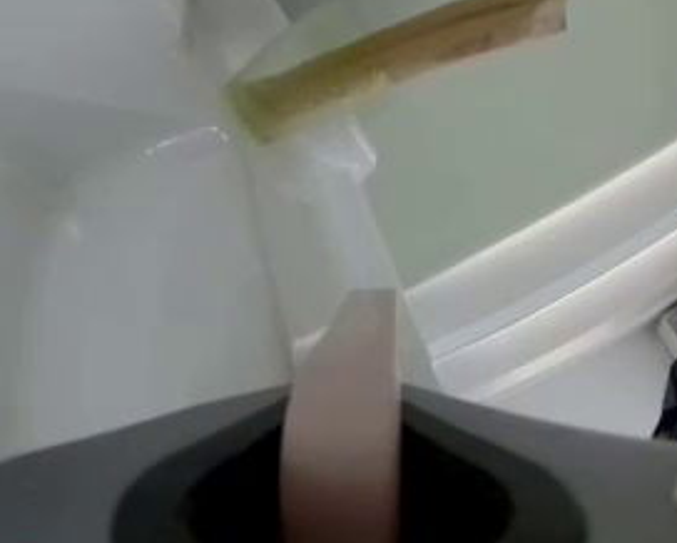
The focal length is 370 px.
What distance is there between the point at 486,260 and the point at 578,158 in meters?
0.40

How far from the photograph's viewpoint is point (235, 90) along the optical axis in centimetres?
21.8

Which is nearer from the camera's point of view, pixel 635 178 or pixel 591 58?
pixel 591 58

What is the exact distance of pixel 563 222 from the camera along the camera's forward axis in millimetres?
1059

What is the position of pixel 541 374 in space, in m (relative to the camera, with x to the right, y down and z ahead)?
(1.364, 0.731, 2.412)

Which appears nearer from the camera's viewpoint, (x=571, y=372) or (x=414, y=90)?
(x=414, y=90)

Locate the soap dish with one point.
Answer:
(339, 491)

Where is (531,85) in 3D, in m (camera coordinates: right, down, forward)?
(0.358, -0.326, 0.590)

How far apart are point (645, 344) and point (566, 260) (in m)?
1.94

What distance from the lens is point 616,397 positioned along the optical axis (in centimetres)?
220.9

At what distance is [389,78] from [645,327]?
2965 mm

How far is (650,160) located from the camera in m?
1.00

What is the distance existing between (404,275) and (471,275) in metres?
0.21

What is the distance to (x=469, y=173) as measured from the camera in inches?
29.73

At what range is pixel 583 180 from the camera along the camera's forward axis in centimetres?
95.6

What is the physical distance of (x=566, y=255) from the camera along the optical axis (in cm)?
103.7

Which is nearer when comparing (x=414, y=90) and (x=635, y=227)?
(x=414, y=90)

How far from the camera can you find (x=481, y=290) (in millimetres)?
1085
